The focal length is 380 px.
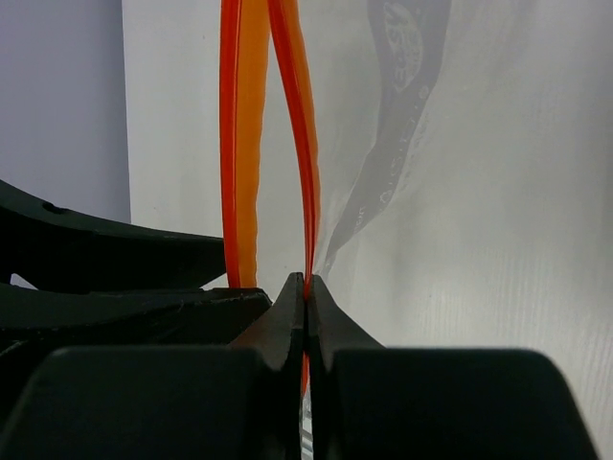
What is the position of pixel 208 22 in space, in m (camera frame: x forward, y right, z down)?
(0.512, -0.141, -0.292)

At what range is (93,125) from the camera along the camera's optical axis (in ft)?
2.270

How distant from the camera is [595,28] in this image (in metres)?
0.252

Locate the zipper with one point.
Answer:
[299, 144]

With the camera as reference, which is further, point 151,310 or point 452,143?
point 452,143

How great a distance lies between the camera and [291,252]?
0.454 metres

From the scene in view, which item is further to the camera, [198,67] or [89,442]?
[198,67]

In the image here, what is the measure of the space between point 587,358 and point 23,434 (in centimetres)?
34.2

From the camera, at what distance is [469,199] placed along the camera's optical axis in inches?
12.44

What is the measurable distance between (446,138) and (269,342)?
0.292 m

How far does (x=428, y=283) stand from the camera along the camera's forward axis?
34.7 centimetres

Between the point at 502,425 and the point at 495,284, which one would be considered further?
the point at 495,284

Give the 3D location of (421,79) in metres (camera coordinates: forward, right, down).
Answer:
(0.331, 0.099, -0.137)

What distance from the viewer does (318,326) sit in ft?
0.299

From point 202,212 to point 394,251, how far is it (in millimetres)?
320

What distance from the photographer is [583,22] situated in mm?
255

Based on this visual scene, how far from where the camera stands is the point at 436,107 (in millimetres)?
325

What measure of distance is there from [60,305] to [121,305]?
1.7 cm
